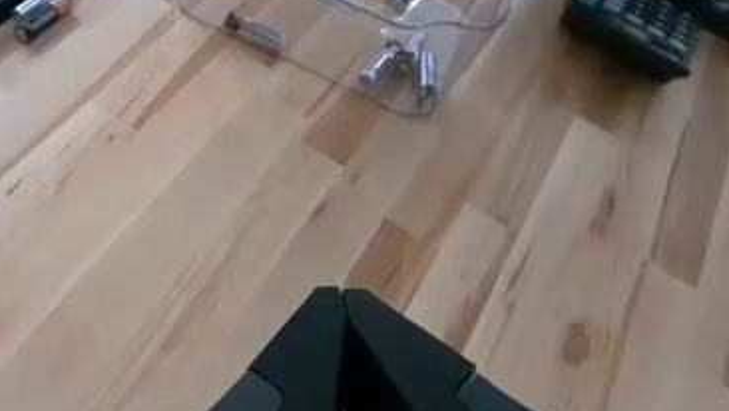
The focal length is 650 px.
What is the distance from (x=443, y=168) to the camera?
500mm

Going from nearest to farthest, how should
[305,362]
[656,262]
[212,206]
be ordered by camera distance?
[305,362] → [212,206] → [656,262]

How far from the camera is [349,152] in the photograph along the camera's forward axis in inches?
19.05

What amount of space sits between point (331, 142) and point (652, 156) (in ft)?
0.90

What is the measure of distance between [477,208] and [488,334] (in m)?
0.10

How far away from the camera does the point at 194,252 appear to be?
0.41 metres

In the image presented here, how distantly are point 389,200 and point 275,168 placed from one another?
85 millimetres

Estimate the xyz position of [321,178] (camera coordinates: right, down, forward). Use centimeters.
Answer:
(-3.2, -1.9, 46.5)

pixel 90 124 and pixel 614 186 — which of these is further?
pixel 614 186

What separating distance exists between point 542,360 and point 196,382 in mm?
225

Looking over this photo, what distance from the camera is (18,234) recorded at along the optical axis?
0.38 m

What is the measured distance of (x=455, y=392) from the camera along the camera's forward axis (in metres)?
0.07

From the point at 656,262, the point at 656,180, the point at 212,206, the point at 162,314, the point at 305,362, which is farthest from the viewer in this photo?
the point at 656,180

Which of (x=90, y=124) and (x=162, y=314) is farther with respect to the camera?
(x=90, y=124)

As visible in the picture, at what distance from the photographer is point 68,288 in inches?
14.68

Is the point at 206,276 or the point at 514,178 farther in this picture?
the point at 514,178

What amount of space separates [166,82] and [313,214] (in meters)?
0.15

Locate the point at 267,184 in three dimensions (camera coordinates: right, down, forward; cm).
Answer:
(-6.9, -1.5, 45.0)

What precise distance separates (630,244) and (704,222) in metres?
0.08

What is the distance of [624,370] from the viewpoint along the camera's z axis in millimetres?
451

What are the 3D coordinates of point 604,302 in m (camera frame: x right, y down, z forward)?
(0.167, 0.068, 0.475)

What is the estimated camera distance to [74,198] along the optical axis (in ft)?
1.32

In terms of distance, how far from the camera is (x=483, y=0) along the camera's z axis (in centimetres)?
61.6
